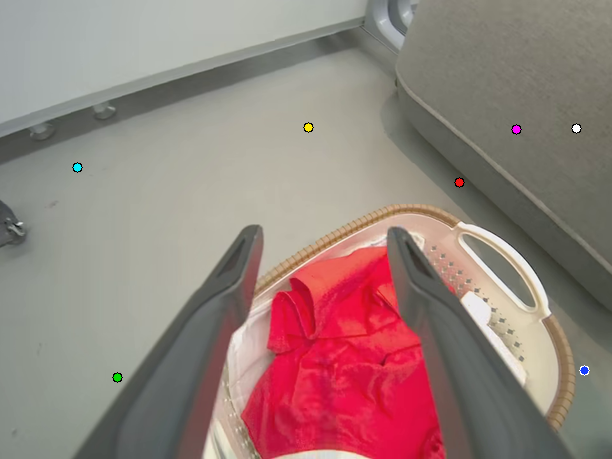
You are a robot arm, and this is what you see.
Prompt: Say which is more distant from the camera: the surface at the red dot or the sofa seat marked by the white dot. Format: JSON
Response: {"answer": "surface at the red dot"}

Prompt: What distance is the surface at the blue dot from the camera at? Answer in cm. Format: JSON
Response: {"answer_cm": 36.5}

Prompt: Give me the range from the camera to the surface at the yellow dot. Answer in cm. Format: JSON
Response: {"answer_cm": 54.0}

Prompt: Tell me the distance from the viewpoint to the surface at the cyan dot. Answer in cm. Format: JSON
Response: {"answer_cm": 46.4}

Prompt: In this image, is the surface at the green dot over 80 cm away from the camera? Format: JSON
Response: {"answer": false}

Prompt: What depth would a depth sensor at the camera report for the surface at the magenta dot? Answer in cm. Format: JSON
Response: {"answer_cm": 34.1}

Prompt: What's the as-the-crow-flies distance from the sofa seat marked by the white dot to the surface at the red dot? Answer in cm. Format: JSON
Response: {"answer_cm": 21.3}

